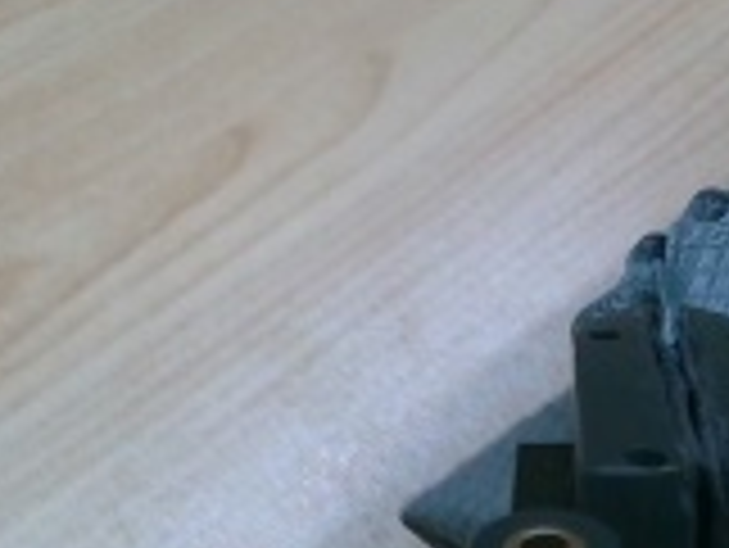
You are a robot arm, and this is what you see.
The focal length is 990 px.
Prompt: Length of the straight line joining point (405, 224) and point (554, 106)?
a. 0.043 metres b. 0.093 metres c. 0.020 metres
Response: a. 0.043 metres

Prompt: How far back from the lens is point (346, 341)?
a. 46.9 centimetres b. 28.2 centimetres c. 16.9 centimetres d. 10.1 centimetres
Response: c. 16.9 centimetres

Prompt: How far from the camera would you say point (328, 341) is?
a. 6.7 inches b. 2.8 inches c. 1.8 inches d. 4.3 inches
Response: a. 6.7 inches

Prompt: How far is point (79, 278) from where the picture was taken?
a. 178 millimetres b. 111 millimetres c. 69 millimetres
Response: a. 178 millimetres

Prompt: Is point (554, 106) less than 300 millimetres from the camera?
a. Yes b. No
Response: a. Yes

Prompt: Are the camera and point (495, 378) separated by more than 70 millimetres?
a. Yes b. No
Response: a. Yes

